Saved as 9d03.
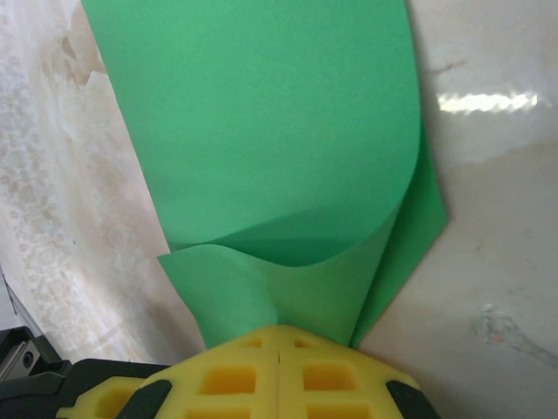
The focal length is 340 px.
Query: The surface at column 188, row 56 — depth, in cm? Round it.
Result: 9 cm
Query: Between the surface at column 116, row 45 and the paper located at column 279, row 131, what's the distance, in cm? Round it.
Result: 8 cm
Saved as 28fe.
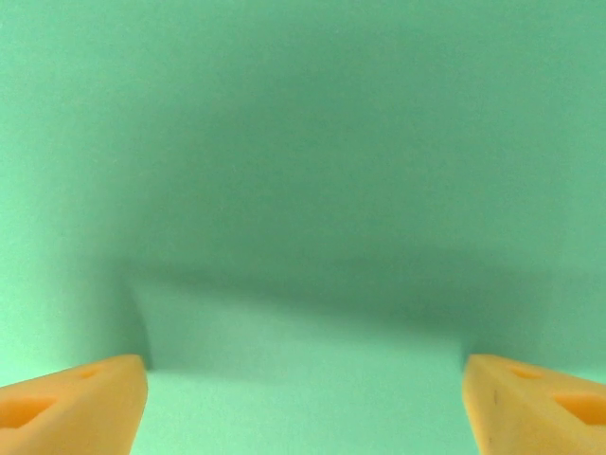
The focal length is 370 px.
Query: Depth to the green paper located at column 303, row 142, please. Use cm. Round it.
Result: 8 cm
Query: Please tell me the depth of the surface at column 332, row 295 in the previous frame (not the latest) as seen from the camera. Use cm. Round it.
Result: 8 cm
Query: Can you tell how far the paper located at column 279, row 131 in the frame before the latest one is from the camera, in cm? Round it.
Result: 8 cm
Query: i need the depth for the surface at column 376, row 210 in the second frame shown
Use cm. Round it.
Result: 8 cm
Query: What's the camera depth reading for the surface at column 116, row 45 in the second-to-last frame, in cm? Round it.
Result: 11 cm
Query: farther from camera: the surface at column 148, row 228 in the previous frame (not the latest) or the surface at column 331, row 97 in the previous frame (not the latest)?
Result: the surface at column 148, row 228 in the previous frame (not the latest)
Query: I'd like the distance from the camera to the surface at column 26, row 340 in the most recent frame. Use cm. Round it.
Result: 10 cm
